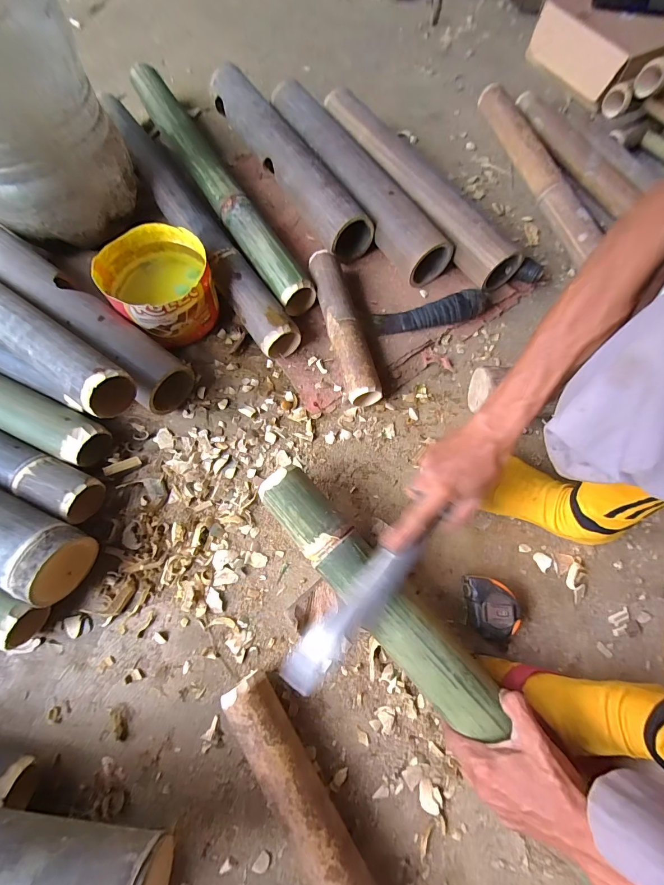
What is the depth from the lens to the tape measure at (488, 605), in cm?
45.8
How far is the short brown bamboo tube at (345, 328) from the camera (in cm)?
57.8
